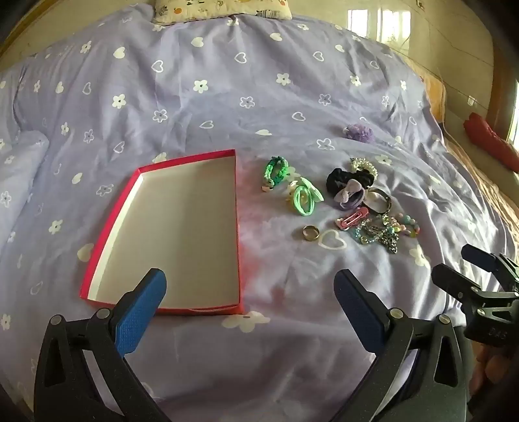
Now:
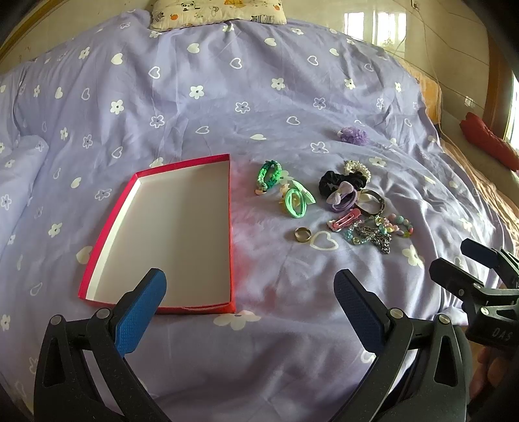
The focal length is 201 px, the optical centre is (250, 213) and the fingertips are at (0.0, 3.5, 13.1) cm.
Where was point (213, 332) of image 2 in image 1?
[221, 335]
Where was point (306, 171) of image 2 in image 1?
[313, 168]
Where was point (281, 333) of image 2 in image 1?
[291, 335]
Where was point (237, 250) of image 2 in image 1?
[244, 249]
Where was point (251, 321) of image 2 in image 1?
[260, 323]
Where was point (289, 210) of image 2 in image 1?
[297, 208]
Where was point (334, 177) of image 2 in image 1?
[342, 174]
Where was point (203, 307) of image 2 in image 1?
[210, 309]
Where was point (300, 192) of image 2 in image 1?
[308, 189]
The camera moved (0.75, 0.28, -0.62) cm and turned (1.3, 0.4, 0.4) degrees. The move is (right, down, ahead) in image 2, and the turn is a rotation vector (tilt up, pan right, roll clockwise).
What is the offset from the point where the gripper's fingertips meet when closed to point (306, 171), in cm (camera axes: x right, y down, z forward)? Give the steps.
Match in image 1: (313, 168)
Lens distortion: small
Corrected for the turn = (313, 168) rotated by (-1.3, -0.4, -0.4) degrees = (311, 172)
Disparity in x = 311 − 306 = 5 px, too small to triangulate
Depth ≈ 35.2 cm
Right of the camera ≈ 10.3 cm
Down from the camera ≈ -7.7 cm
From the fingertips = (right, down, depth) − fingertips = (10.3, -7.7, 35.2) − (0.0, 3.5, 13.1) = (10.3, -11.2, 22.1) cm
Between the fingers? no
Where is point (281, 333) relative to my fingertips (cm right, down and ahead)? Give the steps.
Match in image 1: (291, 335)
Lens distortion: too large to triangulate
Depth ≈ 14.2 cm
Right of the camera ≈ 2.5 cm
Down from the camera ≈ 9.8 cm
From the fingertips = (right, down, depth) − fingertips = (2.5, 9.8, 14.2) − (0.0, 3.5, 13.1) = (2.5, 6.3, 1.1) cm
Between the fingers? no
